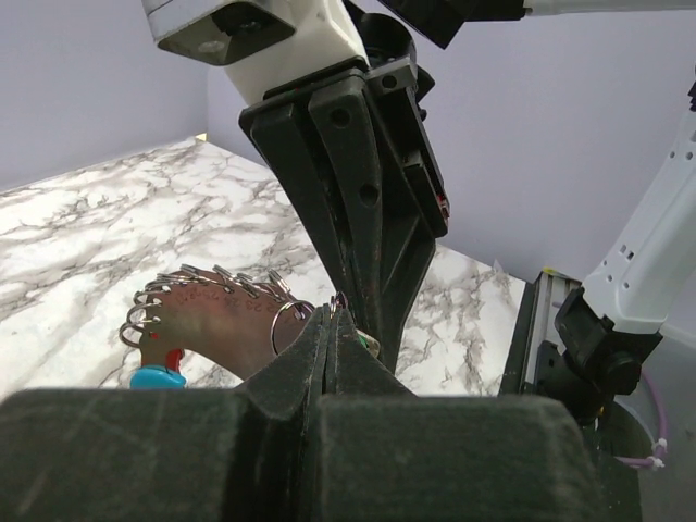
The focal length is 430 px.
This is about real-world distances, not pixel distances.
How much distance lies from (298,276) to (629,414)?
1.477 feet

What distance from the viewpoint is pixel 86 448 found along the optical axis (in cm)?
3.1

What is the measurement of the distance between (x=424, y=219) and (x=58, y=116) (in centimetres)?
66.1

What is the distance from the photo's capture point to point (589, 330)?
416 millimetres

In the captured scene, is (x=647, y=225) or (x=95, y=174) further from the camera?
(x=95, y=174)

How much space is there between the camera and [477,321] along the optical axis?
1.957 feet

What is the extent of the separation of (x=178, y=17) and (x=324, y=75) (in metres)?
0.056

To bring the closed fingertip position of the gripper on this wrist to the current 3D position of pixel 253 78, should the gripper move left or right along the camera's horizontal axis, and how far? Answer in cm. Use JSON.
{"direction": "left", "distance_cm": 3.4}

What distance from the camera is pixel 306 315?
0.162 meters

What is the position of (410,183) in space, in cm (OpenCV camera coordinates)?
(2.8, -3.8, 19.7)

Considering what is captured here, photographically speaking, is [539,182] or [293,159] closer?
[293,159]

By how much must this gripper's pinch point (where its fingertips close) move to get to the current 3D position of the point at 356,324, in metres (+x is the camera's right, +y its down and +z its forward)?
(0.009, 0.007, 0.036)

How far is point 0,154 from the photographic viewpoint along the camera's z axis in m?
0.582

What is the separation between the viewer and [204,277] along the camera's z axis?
17.2 centimetres

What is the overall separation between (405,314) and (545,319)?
50.8cm

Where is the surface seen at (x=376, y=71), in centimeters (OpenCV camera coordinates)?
(1.0, -7.8, 17.0)

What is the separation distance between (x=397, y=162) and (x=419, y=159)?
1.4 centimetres

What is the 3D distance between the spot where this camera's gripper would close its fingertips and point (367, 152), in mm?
67

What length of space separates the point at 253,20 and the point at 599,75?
0.610m

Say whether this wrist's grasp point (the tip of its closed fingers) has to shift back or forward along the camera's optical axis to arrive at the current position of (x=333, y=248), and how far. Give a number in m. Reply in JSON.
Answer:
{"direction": "forward", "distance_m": 0.037}

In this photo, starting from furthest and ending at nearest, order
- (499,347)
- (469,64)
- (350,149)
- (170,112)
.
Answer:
(170,112) > (469,64) > (499,347) > (350,149)

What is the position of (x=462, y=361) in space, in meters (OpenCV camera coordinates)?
(0.138, 0.118, 0.524)

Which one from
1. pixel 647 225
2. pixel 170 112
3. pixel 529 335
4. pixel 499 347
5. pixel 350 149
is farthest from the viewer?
pixel 170 112

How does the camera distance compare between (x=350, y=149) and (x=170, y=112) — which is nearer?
(x=350, y=149)

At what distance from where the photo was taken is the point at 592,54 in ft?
1.908

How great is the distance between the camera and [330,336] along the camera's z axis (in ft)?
0.377

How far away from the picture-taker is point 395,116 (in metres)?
0.183
